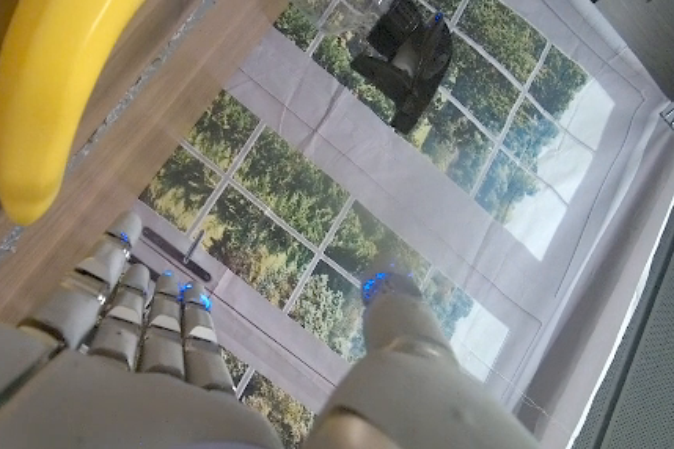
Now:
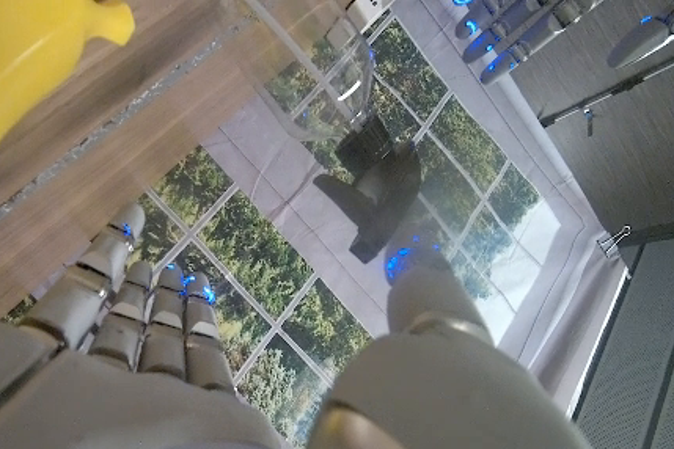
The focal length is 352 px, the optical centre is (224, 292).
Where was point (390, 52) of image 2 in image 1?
out of view
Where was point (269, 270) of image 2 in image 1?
[306, 200]
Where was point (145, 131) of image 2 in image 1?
[181, 71]
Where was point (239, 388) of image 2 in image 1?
[291, 314]
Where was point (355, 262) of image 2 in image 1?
[390, 179]
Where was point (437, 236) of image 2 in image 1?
[475, 139]
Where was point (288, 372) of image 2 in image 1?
[336, 295]
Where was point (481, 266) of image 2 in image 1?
[526, 162]
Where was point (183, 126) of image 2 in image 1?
[205, 72]
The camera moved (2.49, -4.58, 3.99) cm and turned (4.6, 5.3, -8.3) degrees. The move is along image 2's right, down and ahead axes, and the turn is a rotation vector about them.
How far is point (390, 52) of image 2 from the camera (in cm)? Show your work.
Match in image 1: out of view, so can't triangulate
Depth by eye ≈ 74.4 cm
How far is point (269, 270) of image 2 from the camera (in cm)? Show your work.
Match in image 1: (306, 200)
Lens distortion: small, but non-square pixels can throw off triangulation
Depth by eye ≈ 59.0 cm
